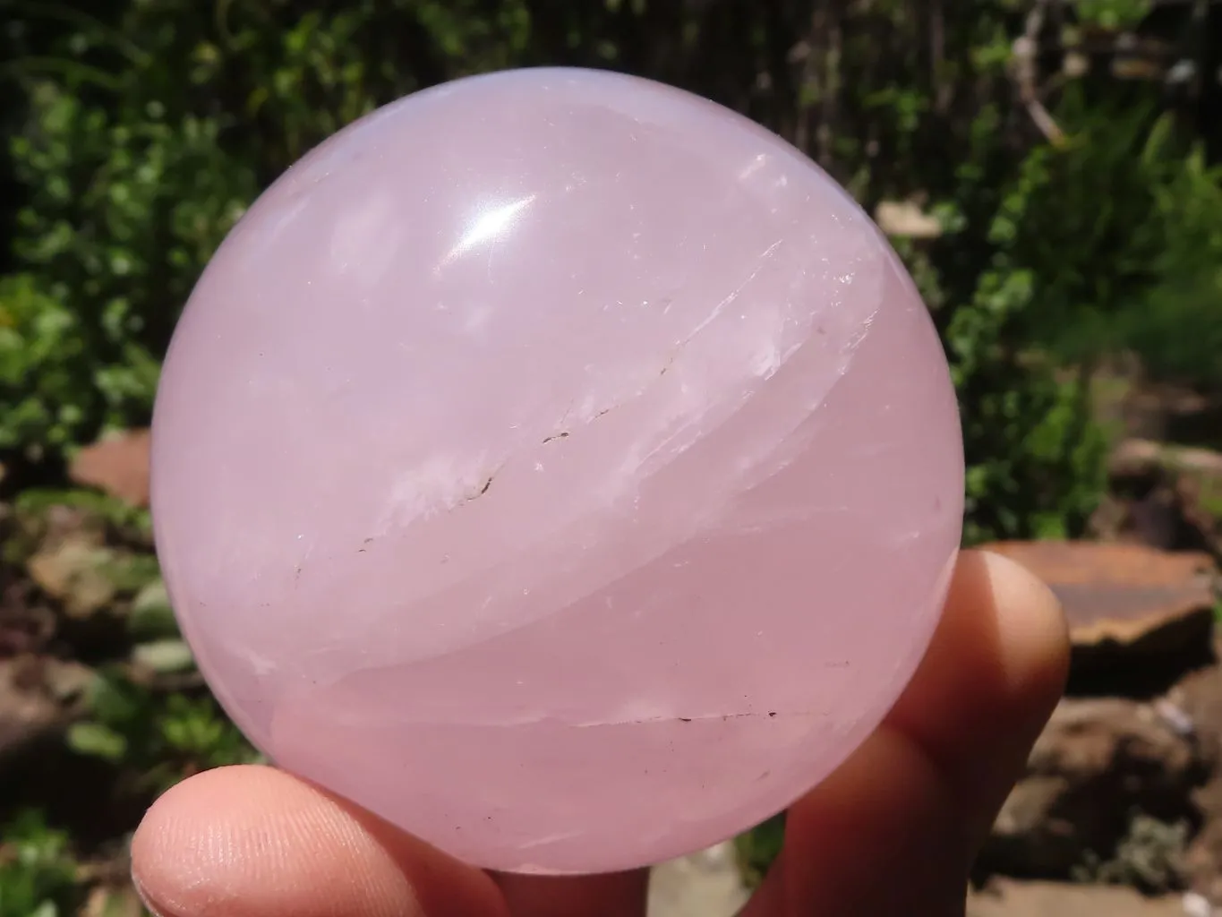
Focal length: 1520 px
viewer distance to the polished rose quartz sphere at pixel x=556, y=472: 0.12m
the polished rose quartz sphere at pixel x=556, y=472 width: 0.07m
